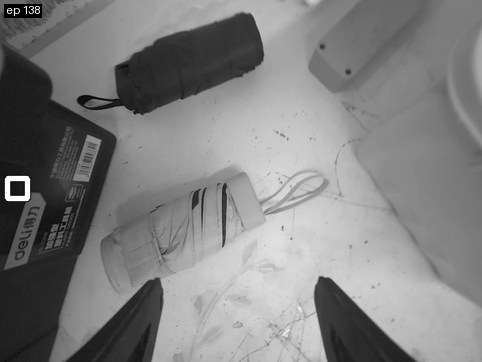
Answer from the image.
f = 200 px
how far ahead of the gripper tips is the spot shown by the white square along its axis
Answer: 5.6 centimeters
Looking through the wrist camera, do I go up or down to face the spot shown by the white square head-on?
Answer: up
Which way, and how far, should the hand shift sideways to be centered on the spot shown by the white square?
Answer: left by 15.0 centimeters
